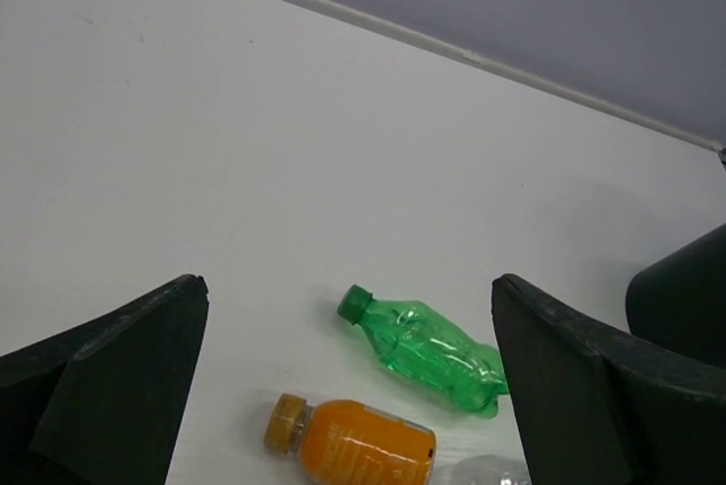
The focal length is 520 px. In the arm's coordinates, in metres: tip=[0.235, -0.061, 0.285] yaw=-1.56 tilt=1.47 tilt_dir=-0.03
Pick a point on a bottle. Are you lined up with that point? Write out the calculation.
Bottle: pixel (364, 454)
Going straight down, the gripper lands at: (217, 447)
Gap right in the picture ≈ 0.090 m
Gap up in the picture ≈ -0.008 m
Picture right, in the arm's axes = (cos(yaw), sin(yaw)) = (cos(-1.56), sin(-1.56)) = (0.011, -1.000)
Picture up, in the arm's axes = (-sin(yaw), cos(yaw)) = (1.000, 0.011)
Move = gap right × picture right + gap up × picture up = 0.090 × (0.011, -1.000) + (-0.008) × (1.000, 0.011) = (-0.007, -0.090) m
Goal = tip + move = (0.235, -0.061) + (-0.007, -0.090) = (0.228, -0.151) m
Distance to move = √((-0.007)² + (-0.090)²) = 0.090 m
Lined up (within 0.02 m)? 0.090 ≥ 0.02, so no
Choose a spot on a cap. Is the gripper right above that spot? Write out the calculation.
Cap: pixel (356, 300)
Going straight down, the gripper lands at: (217, 447)
Gap right in the picture ≈ 0.092 m
Gap up in the picture ≈ 0.115 m
Picture right, in the arm's axes = (cos(yaw), sin(yaw)) = (cos(-1.56), sin(-1.56)) = (0.011, -1.000)
Picture up, in the arm's axes = (-sin(yaw), cos(yaw)) = (1.000, 0.011)
Move = gap right × picture right + gap up × picture up = 0.092 × (0.011, -1.000) + 0.115 × (1.000, 0.011) = (0.116, -0.091) m
Goal = tip + move = (0.235, -0.061) + (0.116, -0.091) = (0.351, -0.152) m
Distance to move = √(0.116² + (-0.091)²) = 0.147 m
Lined up (within 0.02 m)? 0.147 ≥ 0.02, so no
